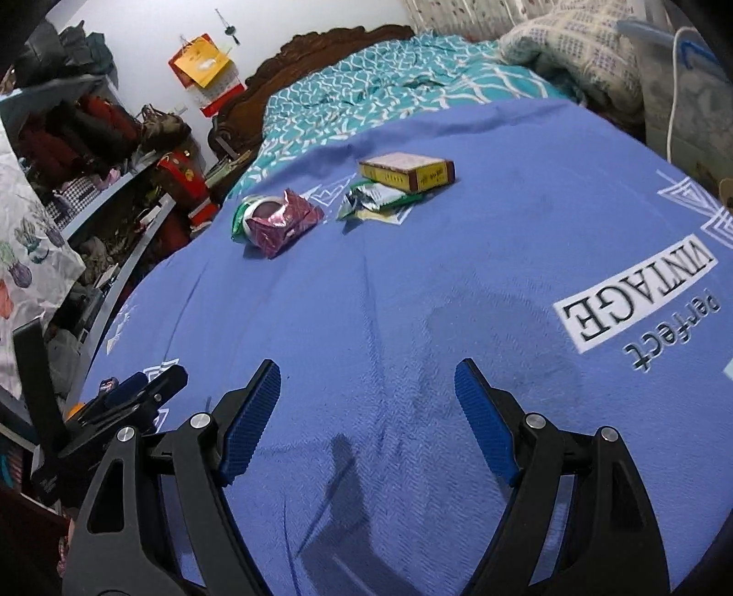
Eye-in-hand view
Which object lies further away from the lens, pixel [354, 254] or pixel [142, 399]?
Answer: Pixel [354, 254]
At what distance from the camera does pixel [340, 64] appear? (Unit: m)
Answer: 1.465 m
what depth is pixel [464, 189] at
(Unit: m)
Answer: 0.256 m
Find the depth of pixel [168, 268]. (Unit: m)
Answer: 0.527 m
